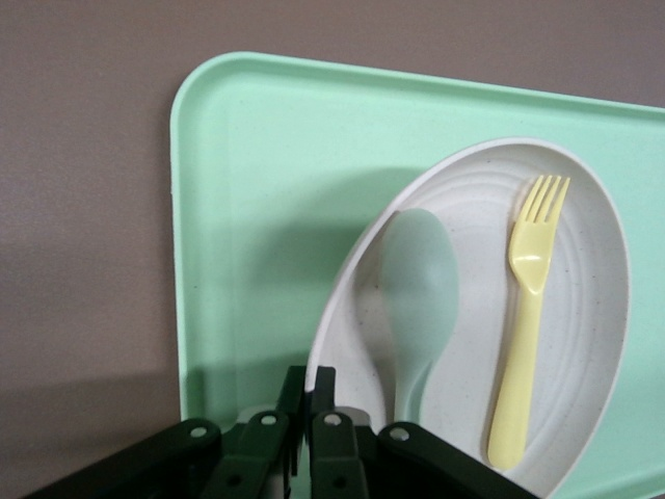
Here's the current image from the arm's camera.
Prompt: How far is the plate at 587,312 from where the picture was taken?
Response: 0.224 m.

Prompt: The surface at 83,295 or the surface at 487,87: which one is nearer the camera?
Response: Going with the surface at 83,295.

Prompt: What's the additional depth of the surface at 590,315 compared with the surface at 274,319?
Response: Roughly 0.035 m.

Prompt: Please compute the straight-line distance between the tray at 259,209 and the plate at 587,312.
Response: Roughly 0.188 m in a straight line.

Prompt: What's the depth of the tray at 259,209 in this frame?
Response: Its depth is about 0.183 m.

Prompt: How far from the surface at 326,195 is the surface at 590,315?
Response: Roughly 0.163 m.

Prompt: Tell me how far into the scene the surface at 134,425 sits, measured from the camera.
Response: About 0.175 m.

